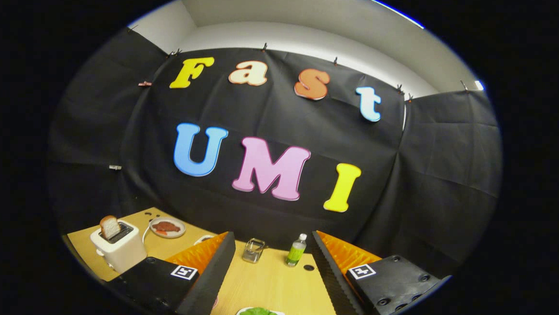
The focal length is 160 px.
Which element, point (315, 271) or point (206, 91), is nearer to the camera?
point (315, 271)

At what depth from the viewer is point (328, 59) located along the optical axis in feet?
2.926

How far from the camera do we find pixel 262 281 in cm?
41.5

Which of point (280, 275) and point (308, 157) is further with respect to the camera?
point (308, 157)

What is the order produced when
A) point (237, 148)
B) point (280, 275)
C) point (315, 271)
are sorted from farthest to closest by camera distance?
1. point (237, 148)
2. point (315, 271)
3. point (280, 275)

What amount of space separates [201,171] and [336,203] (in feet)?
2.493

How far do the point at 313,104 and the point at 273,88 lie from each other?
0.792 feet

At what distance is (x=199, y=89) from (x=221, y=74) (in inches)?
6.82

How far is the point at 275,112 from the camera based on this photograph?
2.613ft

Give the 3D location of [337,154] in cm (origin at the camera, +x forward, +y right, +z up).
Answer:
(80.0, 30.8, 2.1)

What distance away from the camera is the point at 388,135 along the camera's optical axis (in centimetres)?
82.1

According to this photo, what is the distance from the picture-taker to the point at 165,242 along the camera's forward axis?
0.465 metres

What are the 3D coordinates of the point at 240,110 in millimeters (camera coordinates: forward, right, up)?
(789, -206, 287)

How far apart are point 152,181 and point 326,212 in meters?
1.098

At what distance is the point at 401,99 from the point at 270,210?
127.3cm

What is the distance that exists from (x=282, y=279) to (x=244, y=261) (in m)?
0.192

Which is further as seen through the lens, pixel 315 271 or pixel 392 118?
pixel 392 118

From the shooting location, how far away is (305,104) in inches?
31.82

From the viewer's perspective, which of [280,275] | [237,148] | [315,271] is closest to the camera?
[280,275]

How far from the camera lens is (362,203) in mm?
808

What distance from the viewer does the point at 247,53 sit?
0.808m

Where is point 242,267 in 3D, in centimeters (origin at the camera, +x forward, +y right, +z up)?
(48.7, -15.4, -51.3)

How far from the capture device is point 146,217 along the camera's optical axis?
1.963ft
